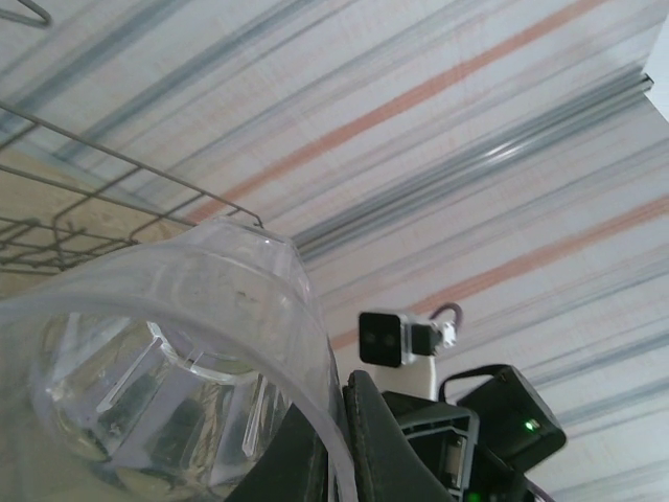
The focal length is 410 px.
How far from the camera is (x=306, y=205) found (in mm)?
905

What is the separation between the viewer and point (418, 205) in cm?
97.2

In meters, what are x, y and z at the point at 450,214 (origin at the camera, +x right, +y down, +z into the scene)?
(0.277, -0.077, 0.942)

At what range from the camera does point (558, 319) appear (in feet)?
2.653

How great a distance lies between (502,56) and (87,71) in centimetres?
62.2

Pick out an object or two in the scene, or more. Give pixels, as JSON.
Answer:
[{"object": "cup", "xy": [157, 365]}]

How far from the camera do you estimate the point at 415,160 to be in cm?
88.0

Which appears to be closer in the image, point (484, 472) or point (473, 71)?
point (484, 472)

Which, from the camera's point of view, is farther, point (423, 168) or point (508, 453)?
point (423, 168)

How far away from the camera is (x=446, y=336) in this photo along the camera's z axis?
1.038 feet

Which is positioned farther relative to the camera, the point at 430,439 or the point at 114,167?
the point at 114,167

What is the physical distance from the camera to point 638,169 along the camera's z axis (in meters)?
0.828

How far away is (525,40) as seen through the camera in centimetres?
66.3

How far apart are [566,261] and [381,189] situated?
1.371 ft

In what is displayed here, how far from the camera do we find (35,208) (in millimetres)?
470

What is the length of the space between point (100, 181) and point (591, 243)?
0.909 m

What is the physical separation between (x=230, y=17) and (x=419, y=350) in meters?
0.430

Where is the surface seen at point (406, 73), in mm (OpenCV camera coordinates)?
(121, -278, 647)
